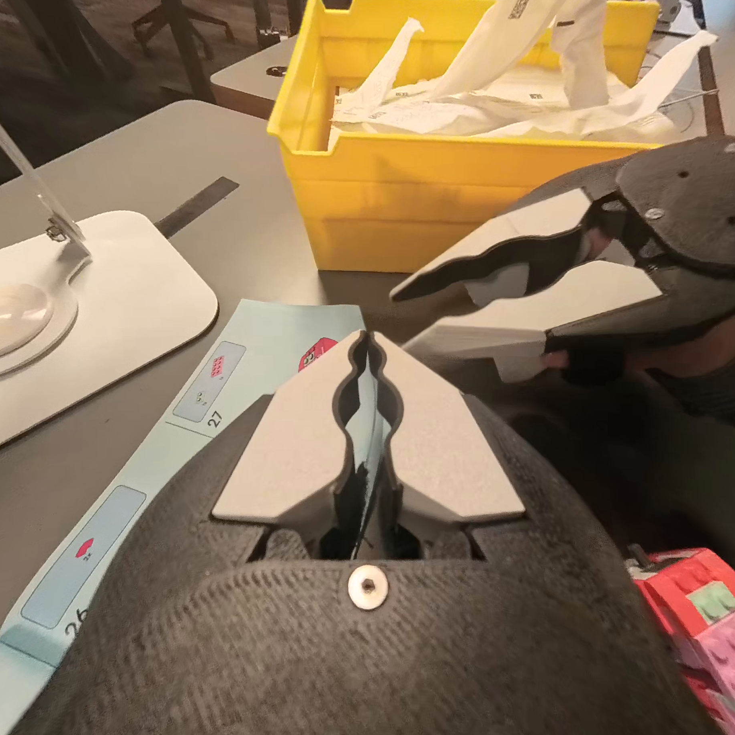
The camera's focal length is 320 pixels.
Quick one: depth of the point at (546, 361)?
(a) 7.6 centimetres
(b) 16.2 centimetres
=> (b) 16.2 centimetres
Tell me the distance from the viewpoint to the point at (26, 55).
(a) 643.1 centimetres
(b) 213.8 centimetres
(c) 123.2 centimetres
(d) 370.8 centimetres
=> (b) 213.8 centimetres
Checking: how far is the point at (546, 361) from the point at (70, 279)?
(a) 46.2 centimetres
(b) 31.6 centimetres
=> (b) 31.6 centimetres
Please report the distance between the lens and the point at (400, 315).
(a) 49.2 centimetres
(b) 5.1 centimetres
(c) 23.1 centimetres
(d) 10.9 centimetres
=> (c) 23.1 centimetres
Of the point at (301, 339) and the point at (686, 187), which has the smaller depth?
(a) the point at (686, 187)
(b) the point at (301, 339)
=> (a) the point at (686, 187)
What distance separates the point at (662, 266) from the camera?
(a) 37.8 centimetres
(b) 12.4 centimetres
(c) 18.0 centimetres
(d) 26.1 centimetres
=> (b) 12.4 centimetres
